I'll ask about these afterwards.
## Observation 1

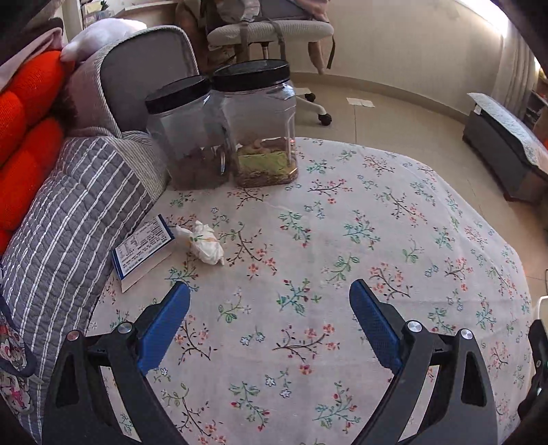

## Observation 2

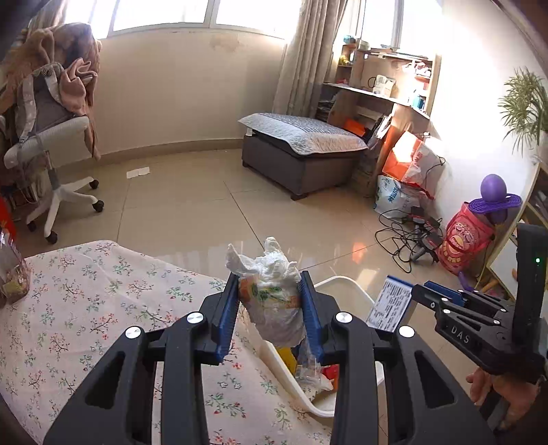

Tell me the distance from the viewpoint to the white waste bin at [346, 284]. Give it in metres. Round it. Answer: Looks like 0.40 metres.
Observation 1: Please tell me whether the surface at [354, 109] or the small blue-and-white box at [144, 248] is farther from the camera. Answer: It would be the surface at [354, 109].
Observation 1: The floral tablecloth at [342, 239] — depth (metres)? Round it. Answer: The floral tablecloth at [342, 239] sits about 0.23 metres away.
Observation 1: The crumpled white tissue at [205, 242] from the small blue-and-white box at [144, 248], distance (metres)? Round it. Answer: Estimated: 0.09 metres.
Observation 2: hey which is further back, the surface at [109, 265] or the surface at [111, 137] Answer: My answer is the surface at [111, 137].
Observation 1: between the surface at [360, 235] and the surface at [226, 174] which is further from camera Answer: Farther: the surface at [226, 174]
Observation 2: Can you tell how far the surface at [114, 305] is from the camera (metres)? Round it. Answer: Roughly 0.27 metres from the viewpoint.
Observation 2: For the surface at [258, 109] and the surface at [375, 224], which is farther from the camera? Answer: The surface at [258, 109] is the more distant one.
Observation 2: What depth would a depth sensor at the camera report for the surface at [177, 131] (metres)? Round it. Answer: 1.44 metres, roughly.
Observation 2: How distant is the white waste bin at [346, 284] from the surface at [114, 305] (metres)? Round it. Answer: It's about 0.45 metres.
